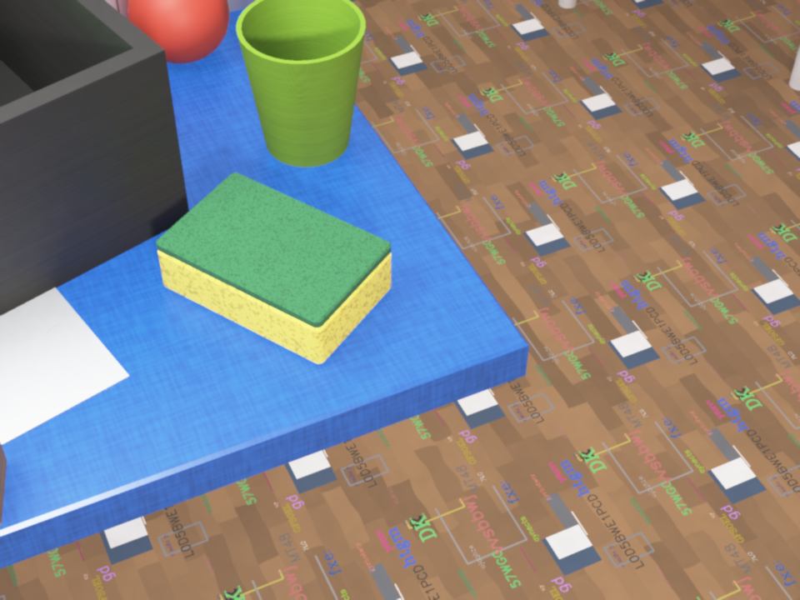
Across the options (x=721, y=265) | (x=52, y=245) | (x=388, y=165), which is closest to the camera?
(x=52, y=245)

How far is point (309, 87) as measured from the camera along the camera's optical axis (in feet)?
2.417

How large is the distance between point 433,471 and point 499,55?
30.23 inches

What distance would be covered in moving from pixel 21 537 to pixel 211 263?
0.170 m

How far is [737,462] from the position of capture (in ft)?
4.606

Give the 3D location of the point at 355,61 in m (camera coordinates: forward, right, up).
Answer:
(0.745, -0.026, 0.139)

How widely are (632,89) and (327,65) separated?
120.8 cm

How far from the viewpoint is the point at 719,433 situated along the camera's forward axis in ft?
4.696

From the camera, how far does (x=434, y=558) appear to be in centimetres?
131.7

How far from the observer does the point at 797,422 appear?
144.3 cm

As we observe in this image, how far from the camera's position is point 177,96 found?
83.9 centimetres

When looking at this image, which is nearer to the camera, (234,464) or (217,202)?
(234,464)

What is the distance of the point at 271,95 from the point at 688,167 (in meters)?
1.102

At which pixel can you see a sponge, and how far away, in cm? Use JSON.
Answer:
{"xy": [276, 266], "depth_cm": 68.2}

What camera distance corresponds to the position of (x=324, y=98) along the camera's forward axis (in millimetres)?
747

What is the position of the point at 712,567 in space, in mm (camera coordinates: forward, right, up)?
(1313, 320, -273)

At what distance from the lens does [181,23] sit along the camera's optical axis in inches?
32.29

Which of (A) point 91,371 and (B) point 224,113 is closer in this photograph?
(A) point 91,371
